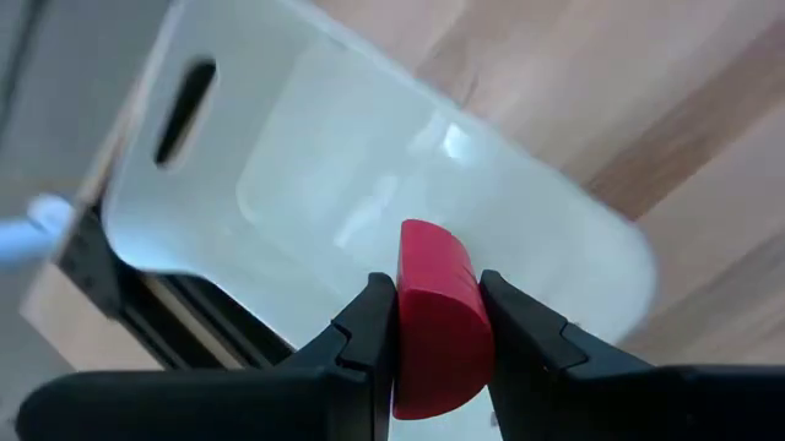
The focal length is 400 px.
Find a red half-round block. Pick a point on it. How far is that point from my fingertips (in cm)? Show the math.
Where the fingertips would meet: pixel (433, 294), depth ≈ 11.0 cm
Red half-round block: pixel (445, 353), depth ≈ 8.1 cm
Ahead = object depth - fingertip depth = 8.1 - 11.0 = -2.9 cm
Right of the fingertips ≈ 0.0 cm
Down from the fingertips ≈ 0.7 cm
Straight-line distance = √(ahead² + right² + down²) = √((-2.9)² + 0.0² + 0.7²) = 3.0 cm
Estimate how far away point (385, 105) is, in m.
0.217
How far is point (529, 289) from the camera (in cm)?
21.5
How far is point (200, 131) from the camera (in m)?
0.197
